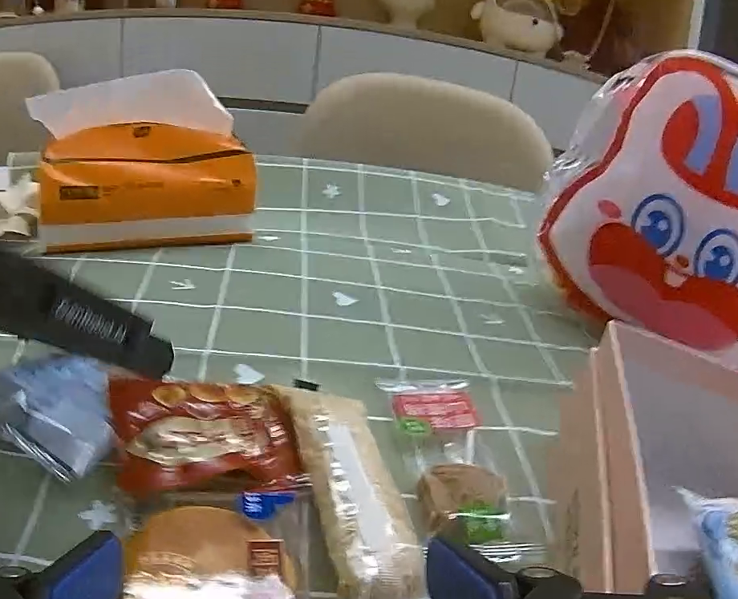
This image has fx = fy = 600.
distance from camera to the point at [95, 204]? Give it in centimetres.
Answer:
37.0 cm
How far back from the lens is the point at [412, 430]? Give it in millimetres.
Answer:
256 mm
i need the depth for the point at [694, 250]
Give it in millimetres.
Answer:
348 mm
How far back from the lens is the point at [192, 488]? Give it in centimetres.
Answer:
20.0 cm
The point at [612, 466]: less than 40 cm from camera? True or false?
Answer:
true
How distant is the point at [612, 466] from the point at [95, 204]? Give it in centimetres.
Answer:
34.4 cm
